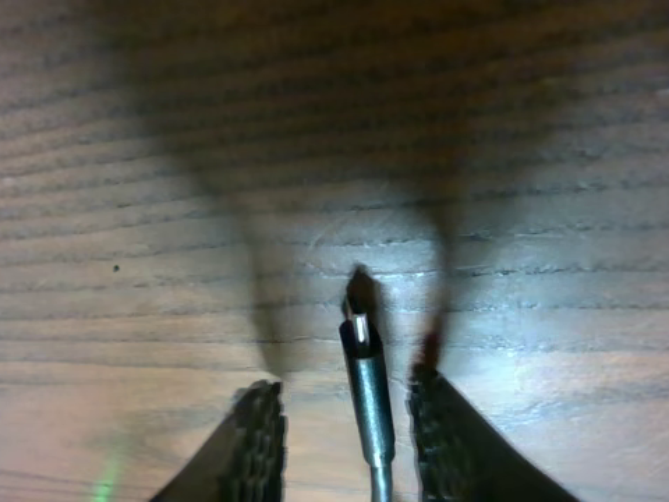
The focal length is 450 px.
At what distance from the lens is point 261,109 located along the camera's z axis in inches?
2.28

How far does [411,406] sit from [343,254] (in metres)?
0.048

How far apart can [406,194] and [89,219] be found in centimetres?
5.2

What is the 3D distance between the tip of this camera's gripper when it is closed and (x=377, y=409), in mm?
15

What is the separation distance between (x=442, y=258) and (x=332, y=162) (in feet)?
0.080

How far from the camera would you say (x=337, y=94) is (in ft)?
0.183

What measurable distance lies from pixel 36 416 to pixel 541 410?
13.9 cm

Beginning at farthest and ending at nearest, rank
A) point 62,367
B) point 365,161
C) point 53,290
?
point 62,367, point 53,290, point 365,161

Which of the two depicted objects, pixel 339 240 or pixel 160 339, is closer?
pixel 339 240

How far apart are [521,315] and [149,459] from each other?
129 mm

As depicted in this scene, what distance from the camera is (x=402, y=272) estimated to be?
76 mm

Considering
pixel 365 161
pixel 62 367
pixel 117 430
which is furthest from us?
pixel 117 430

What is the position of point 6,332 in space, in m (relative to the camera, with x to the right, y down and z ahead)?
(-0.075, 0.019, 0.102)

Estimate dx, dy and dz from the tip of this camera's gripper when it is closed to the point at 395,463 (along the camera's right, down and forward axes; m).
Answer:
(0.018, 0.026, 0.033)

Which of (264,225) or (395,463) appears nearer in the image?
(264,225)

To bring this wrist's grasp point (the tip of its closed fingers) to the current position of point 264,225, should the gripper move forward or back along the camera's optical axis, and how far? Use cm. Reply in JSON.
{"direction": "back", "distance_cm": 2.3}

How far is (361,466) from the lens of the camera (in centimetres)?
13.3

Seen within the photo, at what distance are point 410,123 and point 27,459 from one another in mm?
183

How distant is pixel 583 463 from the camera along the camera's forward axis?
0.383 feet

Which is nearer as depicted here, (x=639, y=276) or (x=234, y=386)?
(x=639, y=276)

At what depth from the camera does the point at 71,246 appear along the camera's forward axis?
8.0 centimetres

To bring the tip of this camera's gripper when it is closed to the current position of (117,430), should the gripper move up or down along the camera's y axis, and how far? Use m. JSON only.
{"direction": "down", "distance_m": 0.019}

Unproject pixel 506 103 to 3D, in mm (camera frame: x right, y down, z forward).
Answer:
(21, -18, 54)

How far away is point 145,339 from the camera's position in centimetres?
9.8

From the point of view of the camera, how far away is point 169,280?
0.274 feet

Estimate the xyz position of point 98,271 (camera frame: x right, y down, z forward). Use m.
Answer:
(-0.044, 0.004, 0.084)

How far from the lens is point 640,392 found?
9.2cm
